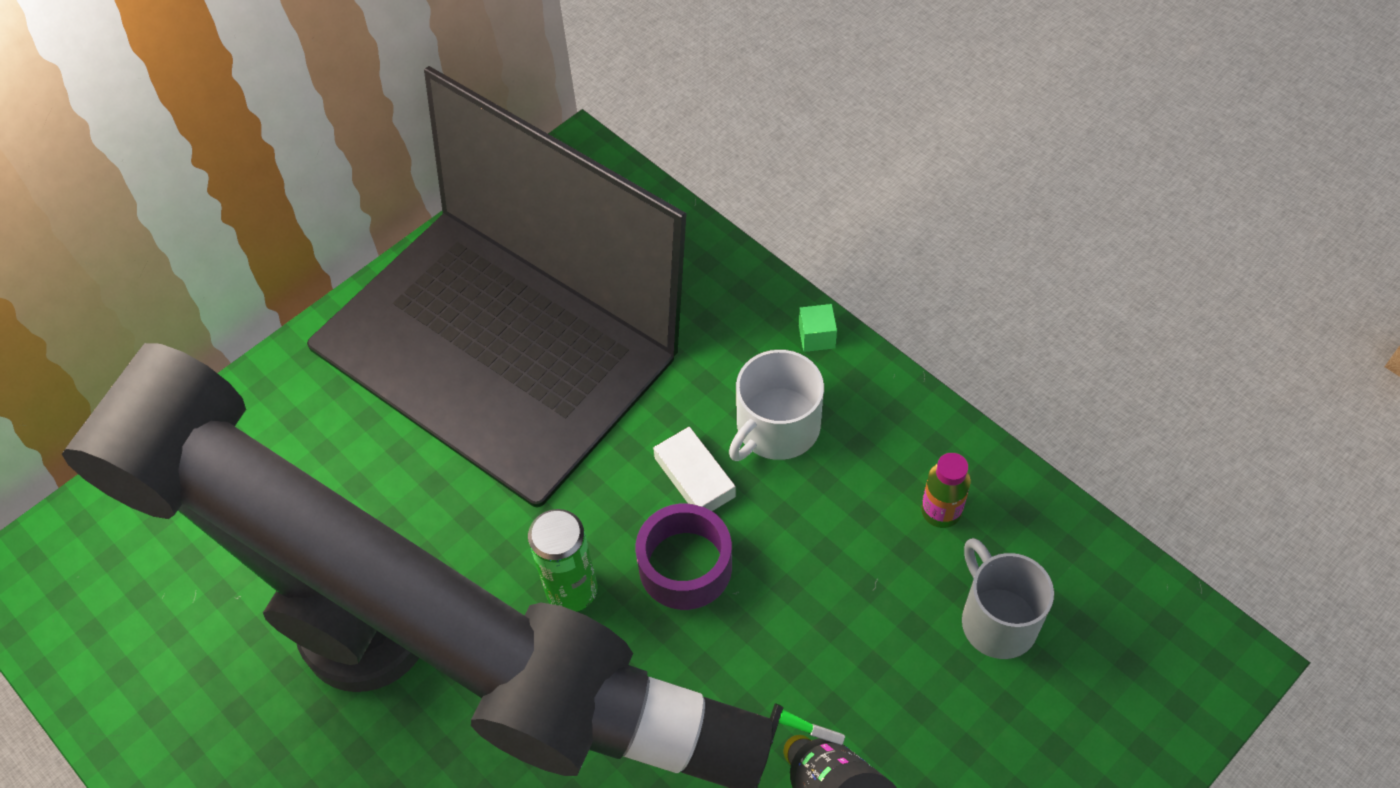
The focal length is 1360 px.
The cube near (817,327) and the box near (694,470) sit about 22 cm from each other.
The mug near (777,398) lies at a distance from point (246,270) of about 61 cm.
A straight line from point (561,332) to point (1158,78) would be 182 cm long.
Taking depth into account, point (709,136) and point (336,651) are 177 cm apart.
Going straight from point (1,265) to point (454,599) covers 57 cm.
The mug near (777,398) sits 150 cm from the camera.
